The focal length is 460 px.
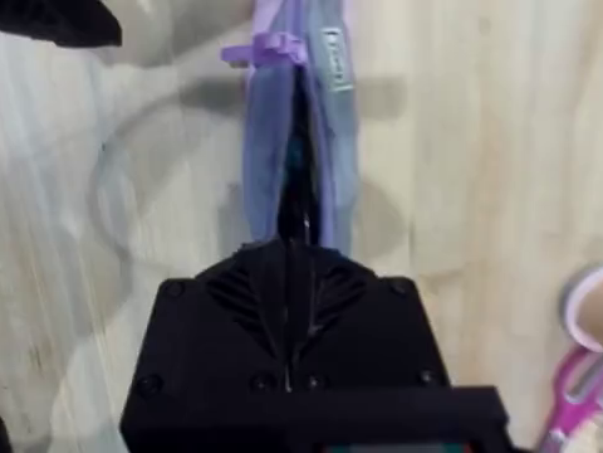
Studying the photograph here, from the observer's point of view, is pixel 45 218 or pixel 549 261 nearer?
pixel 45 218

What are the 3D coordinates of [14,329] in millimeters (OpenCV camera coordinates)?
(-247, 88, 388)

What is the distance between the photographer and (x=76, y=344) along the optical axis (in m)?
0.398

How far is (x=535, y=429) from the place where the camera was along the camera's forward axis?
0.474m

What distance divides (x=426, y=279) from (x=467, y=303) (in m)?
0.047

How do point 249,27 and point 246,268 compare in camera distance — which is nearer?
point 246,268

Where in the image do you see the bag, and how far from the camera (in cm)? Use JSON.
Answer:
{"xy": [297, 139], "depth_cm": 27.2}

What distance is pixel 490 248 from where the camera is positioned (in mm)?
410

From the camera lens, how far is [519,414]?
1.527ft

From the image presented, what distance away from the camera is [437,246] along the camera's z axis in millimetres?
404

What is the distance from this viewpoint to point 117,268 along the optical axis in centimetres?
38.1

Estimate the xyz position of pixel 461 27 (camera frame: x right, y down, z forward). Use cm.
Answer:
(12.2, -15.3, 35.5)

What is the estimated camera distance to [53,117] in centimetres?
34.0

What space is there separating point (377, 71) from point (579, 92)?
168 millimetres

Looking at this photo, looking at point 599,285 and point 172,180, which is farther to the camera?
point 599,285

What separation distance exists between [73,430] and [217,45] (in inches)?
14.54

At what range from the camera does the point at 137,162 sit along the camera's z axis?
1.170 feet

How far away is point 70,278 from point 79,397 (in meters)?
0.117
